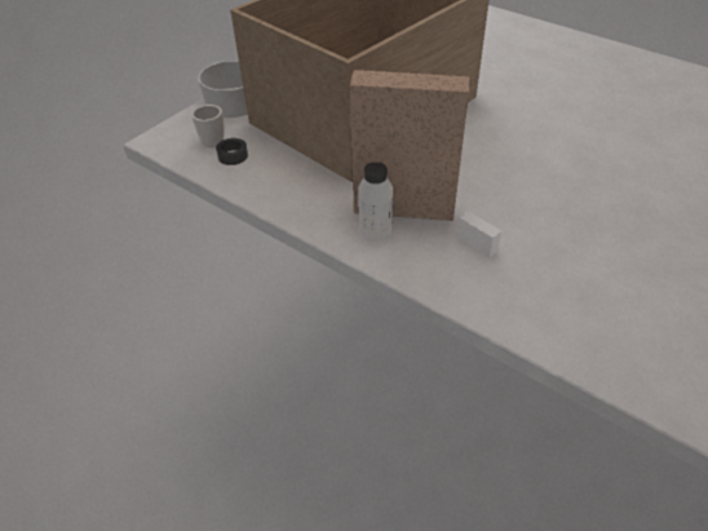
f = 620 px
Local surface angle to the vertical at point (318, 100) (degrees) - 0°
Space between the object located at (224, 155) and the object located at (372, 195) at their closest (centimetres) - 23.6cm
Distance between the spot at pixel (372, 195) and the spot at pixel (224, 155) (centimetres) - 29.0cm
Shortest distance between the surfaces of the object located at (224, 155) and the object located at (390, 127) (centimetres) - 19.9cm
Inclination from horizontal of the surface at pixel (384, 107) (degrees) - 90°
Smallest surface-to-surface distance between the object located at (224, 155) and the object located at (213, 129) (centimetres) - 1.1cm
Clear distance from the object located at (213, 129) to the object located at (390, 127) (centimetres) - 25.4cm
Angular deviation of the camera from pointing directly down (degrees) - 44°
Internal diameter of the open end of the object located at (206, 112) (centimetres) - 4.1cm
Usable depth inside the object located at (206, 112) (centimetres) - 5.0cm
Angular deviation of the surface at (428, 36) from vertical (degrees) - 0°
